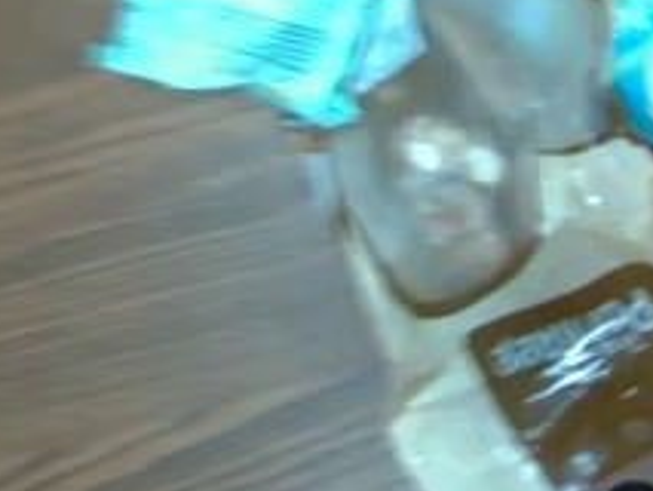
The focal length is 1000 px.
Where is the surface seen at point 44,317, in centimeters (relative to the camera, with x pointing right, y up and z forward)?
(-13.2, -3.5, 45.7)

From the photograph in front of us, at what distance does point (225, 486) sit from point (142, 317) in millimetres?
84

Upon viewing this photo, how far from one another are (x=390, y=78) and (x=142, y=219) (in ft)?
0.435

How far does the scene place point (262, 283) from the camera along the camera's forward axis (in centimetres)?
44.3

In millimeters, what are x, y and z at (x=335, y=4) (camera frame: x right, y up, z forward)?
(3, 91, 380)

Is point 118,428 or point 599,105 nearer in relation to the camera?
point 599,105

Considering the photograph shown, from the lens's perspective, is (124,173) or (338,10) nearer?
(338,10)

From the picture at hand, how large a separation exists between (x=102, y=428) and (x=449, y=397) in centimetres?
17.1

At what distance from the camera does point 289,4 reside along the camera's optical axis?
0.388 metres

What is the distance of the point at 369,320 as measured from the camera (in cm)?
44.1

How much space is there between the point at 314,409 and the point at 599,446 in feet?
0.413

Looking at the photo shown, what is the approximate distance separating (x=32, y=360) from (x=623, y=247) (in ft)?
0.864

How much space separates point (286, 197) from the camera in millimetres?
436

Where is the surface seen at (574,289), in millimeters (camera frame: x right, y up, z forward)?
(79, -14, 354)

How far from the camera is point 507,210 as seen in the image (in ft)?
1.230

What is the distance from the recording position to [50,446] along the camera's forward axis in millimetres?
465

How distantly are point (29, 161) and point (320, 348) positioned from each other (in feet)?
0.515

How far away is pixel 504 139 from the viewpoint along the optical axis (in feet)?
1.219

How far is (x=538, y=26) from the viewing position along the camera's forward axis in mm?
365

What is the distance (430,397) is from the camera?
1.254 feet
